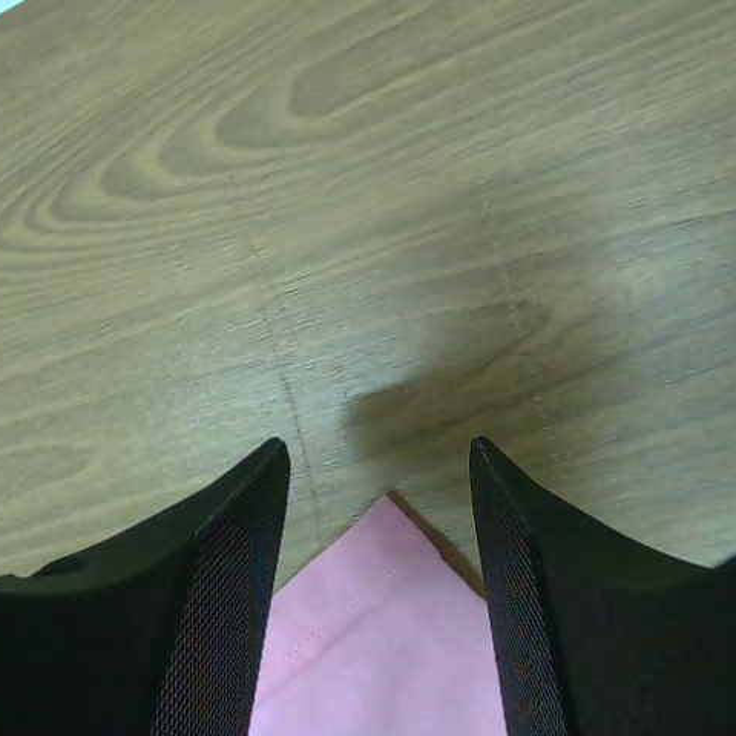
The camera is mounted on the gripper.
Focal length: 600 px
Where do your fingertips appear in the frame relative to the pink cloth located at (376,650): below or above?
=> above
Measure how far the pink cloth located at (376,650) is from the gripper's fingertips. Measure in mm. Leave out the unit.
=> 71
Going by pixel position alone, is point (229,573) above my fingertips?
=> no
